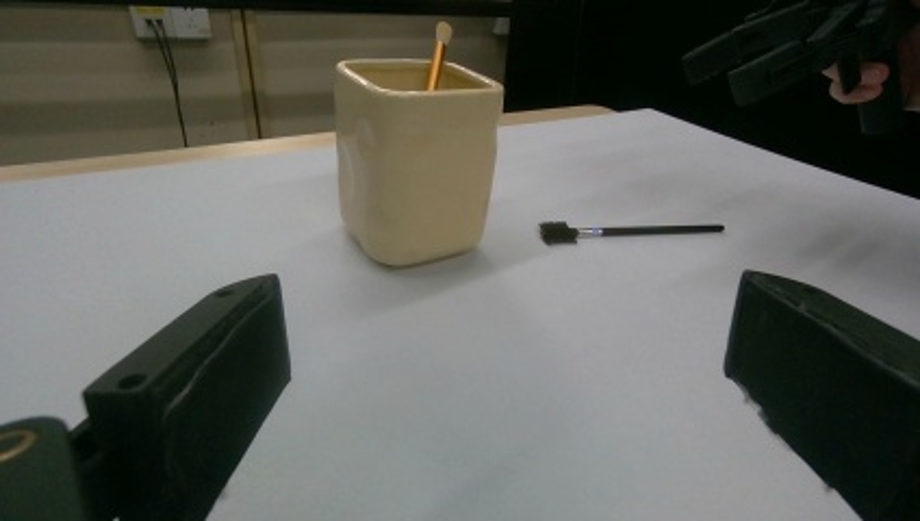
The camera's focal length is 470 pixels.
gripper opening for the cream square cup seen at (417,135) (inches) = 4
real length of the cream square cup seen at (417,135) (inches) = 5
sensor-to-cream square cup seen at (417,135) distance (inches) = 10
